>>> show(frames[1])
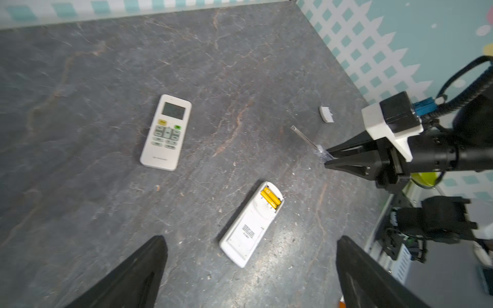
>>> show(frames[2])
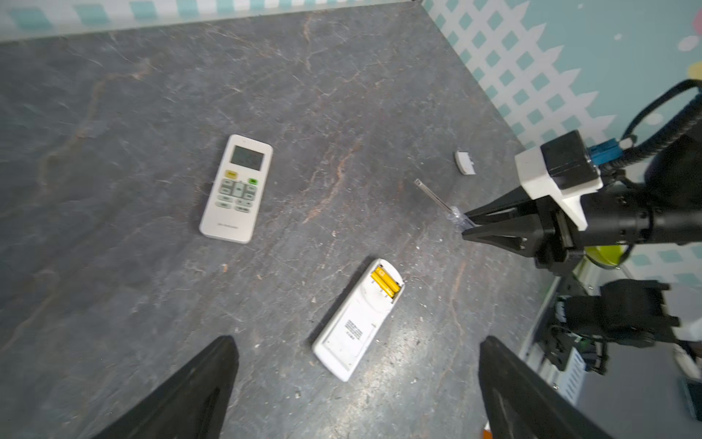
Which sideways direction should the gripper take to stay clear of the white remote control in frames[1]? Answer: Right
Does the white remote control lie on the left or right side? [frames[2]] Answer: Left
